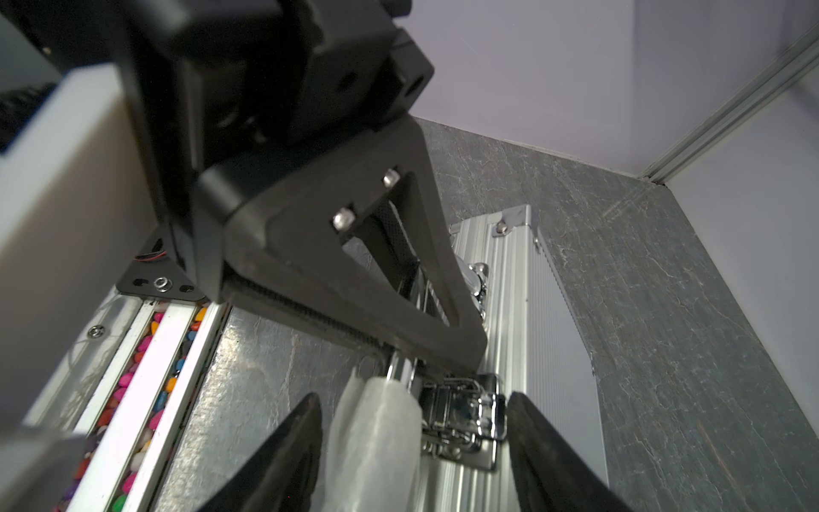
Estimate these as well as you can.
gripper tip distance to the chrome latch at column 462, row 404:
1.8 cm
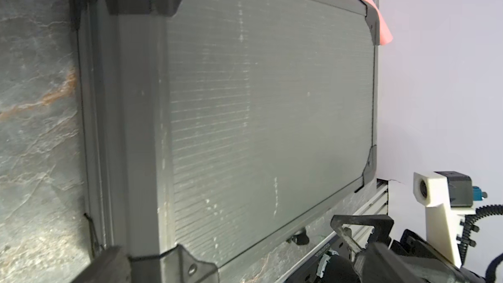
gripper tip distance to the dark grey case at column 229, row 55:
11.3 cm
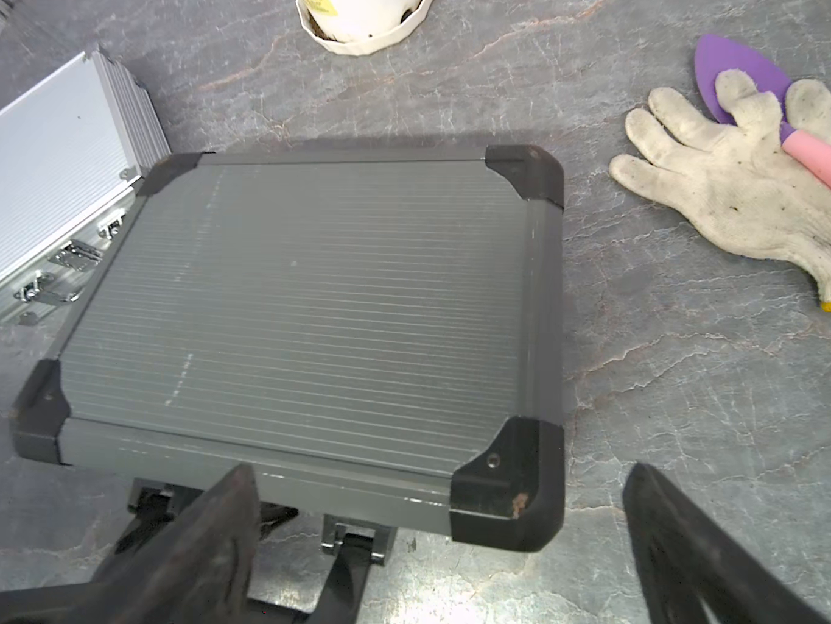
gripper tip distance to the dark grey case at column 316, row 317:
17.4 cm
